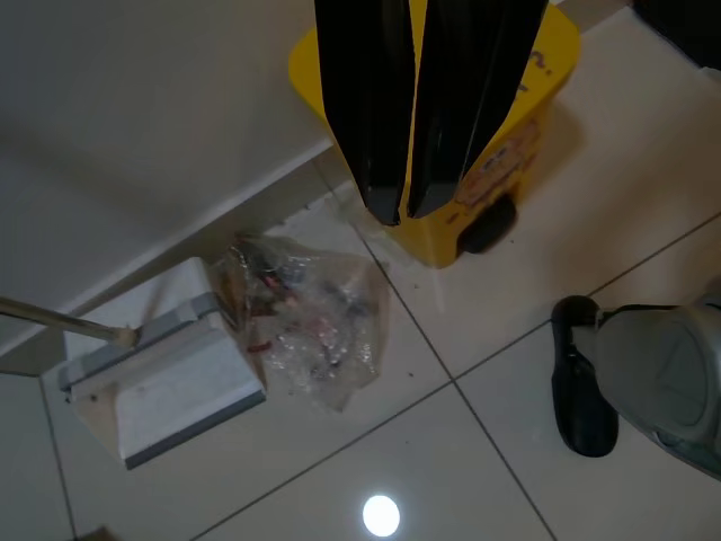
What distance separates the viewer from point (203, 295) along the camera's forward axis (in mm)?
581

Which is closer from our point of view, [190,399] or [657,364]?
[657,364]

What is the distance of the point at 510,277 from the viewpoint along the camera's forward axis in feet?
2.154

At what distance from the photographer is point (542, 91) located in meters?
0.394

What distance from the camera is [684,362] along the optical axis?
239 millimetres

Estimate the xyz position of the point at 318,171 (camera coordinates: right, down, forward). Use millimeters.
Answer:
(-63, -156, 657)

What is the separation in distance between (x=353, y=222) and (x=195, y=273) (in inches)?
9.71

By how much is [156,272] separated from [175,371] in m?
0.144

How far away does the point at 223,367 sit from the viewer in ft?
2.016

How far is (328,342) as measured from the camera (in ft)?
2.081

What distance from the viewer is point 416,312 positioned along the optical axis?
661mm

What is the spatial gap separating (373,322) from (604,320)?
326 millimetres

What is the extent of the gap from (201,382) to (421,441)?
1.037 feet

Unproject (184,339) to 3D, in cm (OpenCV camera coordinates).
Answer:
(-22.9, 8.0, 57.8)

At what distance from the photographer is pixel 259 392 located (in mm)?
636

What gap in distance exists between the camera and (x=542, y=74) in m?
0.397

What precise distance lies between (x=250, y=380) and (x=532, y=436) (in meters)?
0.394

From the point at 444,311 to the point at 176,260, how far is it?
0.396m

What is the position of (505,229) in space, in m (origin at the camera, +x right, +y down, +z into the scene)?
(0.202, -0.068, 0.625)

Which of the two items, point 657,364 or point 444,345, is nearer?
point 657,364

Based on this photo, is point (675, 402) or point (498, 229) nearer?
point (675, 402)
